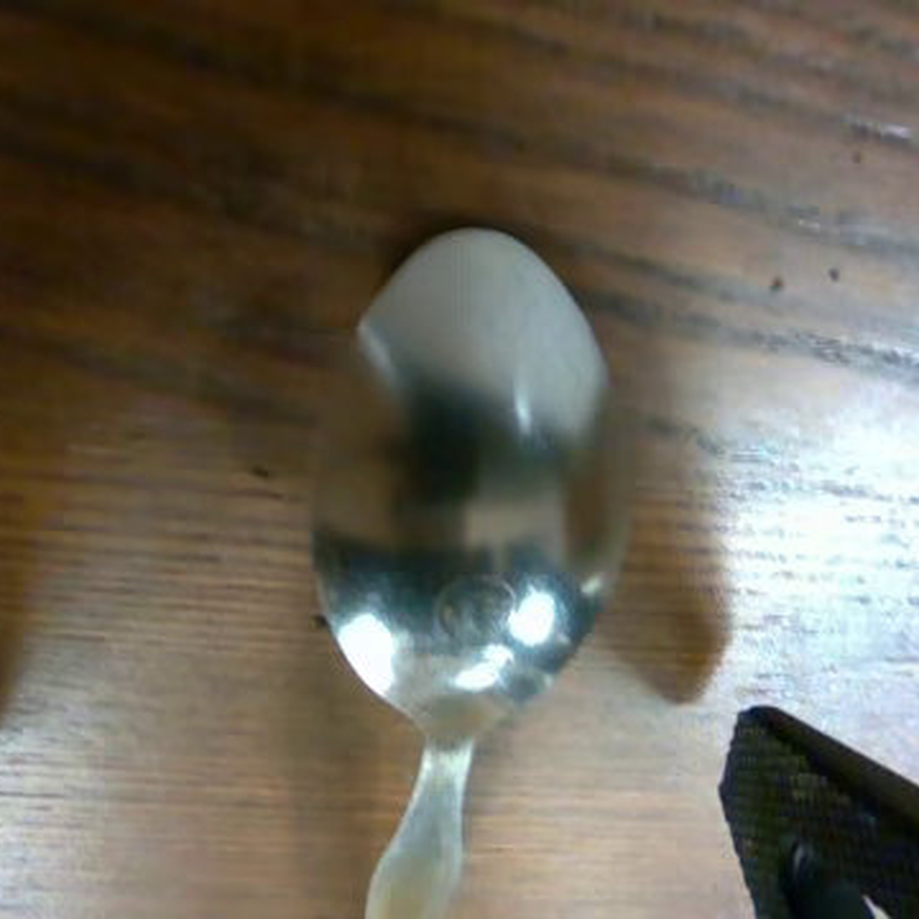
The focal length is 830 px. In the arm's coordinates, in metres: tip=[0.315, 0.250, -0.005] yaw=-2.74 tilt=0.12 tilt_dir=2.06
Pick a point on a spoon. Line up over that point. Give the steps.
Spoon: pixel (465, 496)
Going straight down, the gripper lands at: (344, 716)
Error right in the picture ~ 0.010 m
Error up in the picture ~ 0.041 m
Picture right, in the arm's axes = (cos(yaw), sin(yaw)) = (cos(-2.74), sin(-2.74)) = (-0.920, -0.391)
Picture up, in the arm's axes = (-sin(yaw), cos(yaw)) = (0.391, -0.920)
Move = error right * picture right + error up * picture up = 0.010 * (-0.920, -0.391) + 0.041 * (0.391, -0.920) = (0.007, -0.042) m
New position = tip + move = (0.315, 0.250) + (0.007, -0.042) = (0.322, 0.208) m
Length of the move = sqrt(0.007**2 + (-0.042)**2) = 0.043 m
Lined up before the move (within 0.02 m)? 0.043 >= 0.02, so no
